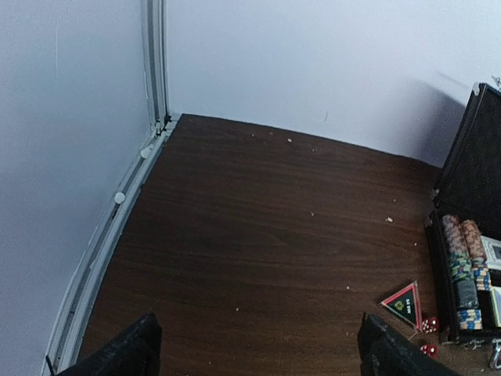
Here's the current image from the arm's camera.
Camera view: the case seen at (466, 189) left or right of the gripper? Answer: right
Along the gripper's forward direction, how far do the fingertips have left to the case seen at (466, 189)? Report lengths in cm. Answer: 24.8 centimeters
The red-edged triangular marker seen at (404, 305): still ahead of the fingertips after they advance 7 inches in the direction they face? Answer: no
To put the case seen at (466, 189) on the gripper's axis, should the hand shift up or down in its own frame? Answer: down
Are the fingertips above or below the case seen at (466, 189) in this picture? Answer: below
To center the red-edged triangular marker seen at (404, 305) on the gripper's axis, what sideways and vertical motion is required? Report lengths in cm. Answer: right 17.7 centimeters, down 14.7 centimeters
